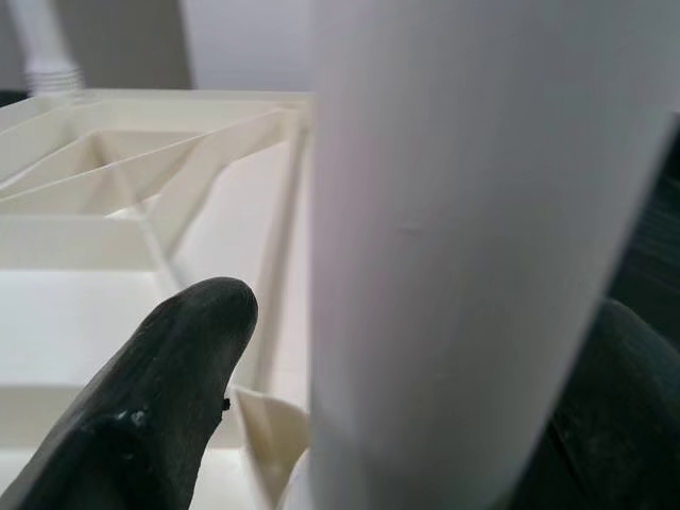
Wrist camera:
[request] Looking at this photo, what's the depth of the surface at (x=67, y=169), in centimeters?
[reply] 26.8 cm
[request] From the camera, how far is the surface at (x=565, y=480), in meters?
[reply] 0.067 m
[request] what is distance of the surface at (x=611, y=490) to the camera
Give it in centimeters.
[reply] 6.1 cm
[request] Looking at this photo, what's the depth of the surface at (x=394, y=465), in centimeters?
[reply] 6.0 cm
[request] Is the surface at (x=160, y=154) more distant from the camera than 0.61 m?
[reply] no
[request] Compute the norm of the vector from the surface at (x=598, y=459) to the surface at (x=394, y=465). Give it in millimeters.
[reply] 32 mm
